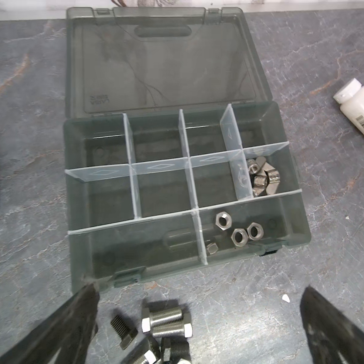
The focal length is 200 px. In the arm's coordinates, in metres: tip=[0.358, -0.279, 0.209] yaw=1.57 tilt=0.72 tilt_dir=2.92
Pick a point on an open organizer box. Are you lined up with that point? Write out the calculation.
Open organizer box: at (121, 252)
Where the gripper would land if lowered vertically: (170, 252)
Gap right in the picture: about -0.066 m
Gap up in the picture: about 0.001 m
Picture right, in the arm's axes = (cos(yaw), sin(yaw)) = (cos(1.57), sin(1.57)) = (0.001, 1.000)
Picture up, in the arm's axes = (-sin(yaw), cos(yaw)) = (-1.000, 0.001)
Move = gap right * picture right + gap up * picture up = -0.066 * (0.001, 1.000) + 0.001 * (-1.000, 0.001) = (-0.001, -0.066) m
Target = tip + move = (0.358, -0.279) + (-0.001, -0.066) = (0.357, -0.345) m
Distance to move = sqrt((-0.001)^2 + (-0.066)^2) = 0.066 m
Lined up (within 0.02 m)? 0.066 >= 0.02, so no
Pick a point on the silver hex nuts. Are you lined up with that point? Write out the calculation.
Silver hex nuts: at (238, 232)
Where the gripper would land if lowered vertically: (170, 252)
Gap right in the picture: about 0.098 m
Gap up in the picture: about 0.024 m
Picture right, in the arm's axes = (cos(yaw), sin(yaw)) = (cos(1.57), sin(1.57)) = (0.001, 1.000)
Picture up, in the arm's axes = (-sin(yaw), cos(yaw)) = (-1.000, 0.001)
Move = gap right * picture right + gap up * picture up = 0.098 * (0.001, 1.000) + 0.024 * (-1.000, 0.001) = (-0.024, 0.098) m
Target = tip + move = (0.358, -0.279) + (-0.024, 0.098) = (0.334, -0.181) m
Distance to move = sqrt((-0.024)^2 + 0.098^2) = 0.101 m
Lined up (within 0.02 m)? 0.101 >= 0.02, so no
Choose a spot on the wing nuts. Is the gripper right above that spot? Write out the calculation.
Wing nuts: at (261, 178)
Where the gripper would land if lowered vertically: (170, 252)
Gap right in the picture: about 0.132 m
Gap up in the picture: about 0.099 m
Picture right, in the arm's axes = (cos(yaw), sin(yaw)) = (cos(1.57), sin(1.57)) = (0.001, 1.000)
Picture up, in the arm's axes = (-sin(yaw), cos(yaw)) = (-1.000, 0.001)
Move = gap right * picture right + gap up * picture up = 0.132 * (0.001, 1.000) + 0.099 * (-1.000, 0.001) = (-0.099, 0.132) m
Target = tip + move = (0.358, -0.279) + (-0.099, 0.132) = (0.259, -0.147) m
Distance to move = sqrt((-0.099)^2 + 0.132^2) = 0.165 m
Lined up (within 0.02 m)? 0.165 >= 0.02, so no
